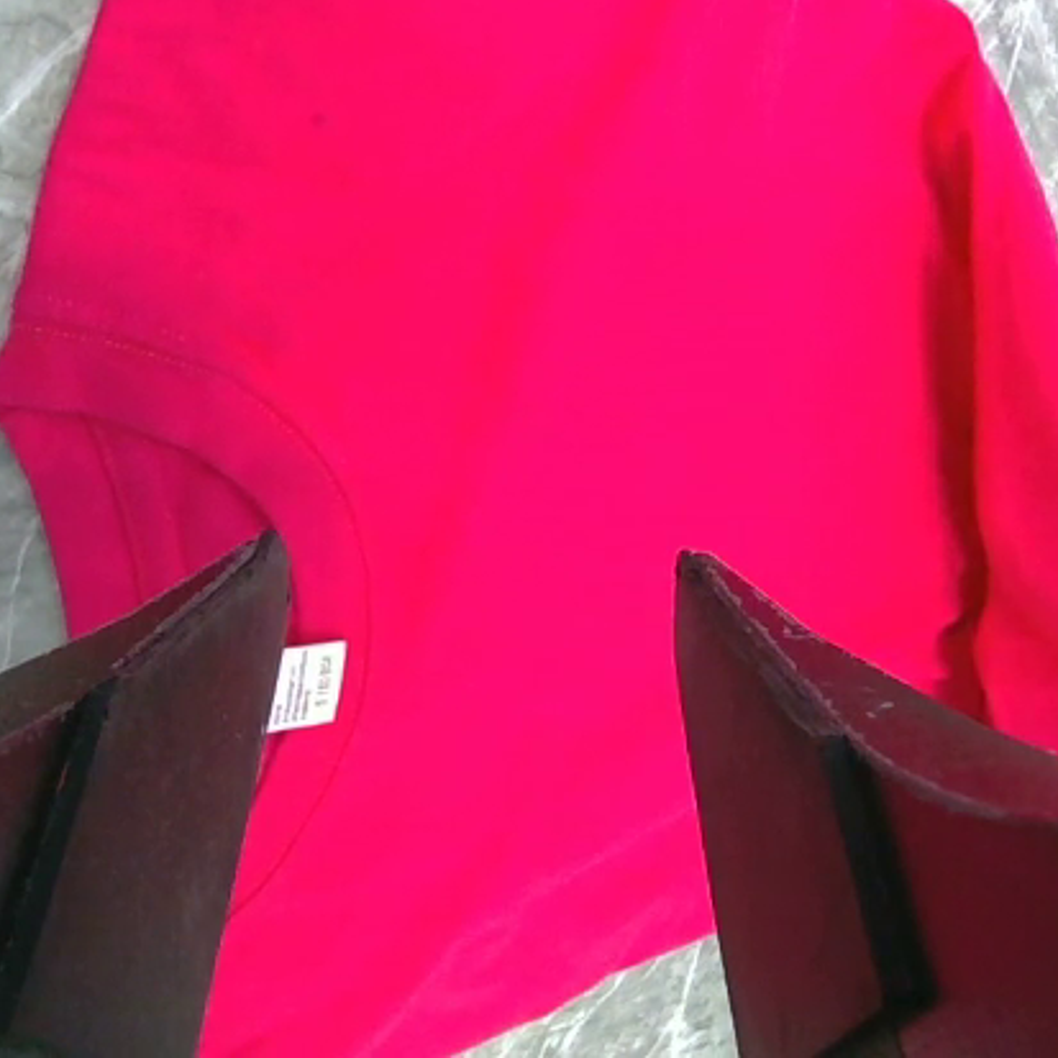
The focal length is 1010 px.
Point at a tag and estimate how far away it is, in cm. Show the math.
Location: (308, 675)
Opposite edges: (302, 725), (312, 646)
Size in the image = √((312 - 302)² + (725 - 646)²) = 80 px
Physical size ≈ 2.3 cm
Depth = focal length · physical size / size in the image = 1010 · 2.3 / 80 = 29.0 cm
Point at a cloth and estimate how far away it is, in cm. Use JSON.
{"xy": [536, 219], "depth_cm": 27.9}
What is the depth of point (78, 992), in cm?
8.2
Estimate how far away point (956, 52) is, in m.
0.37
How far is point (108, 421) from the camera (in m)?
0.23
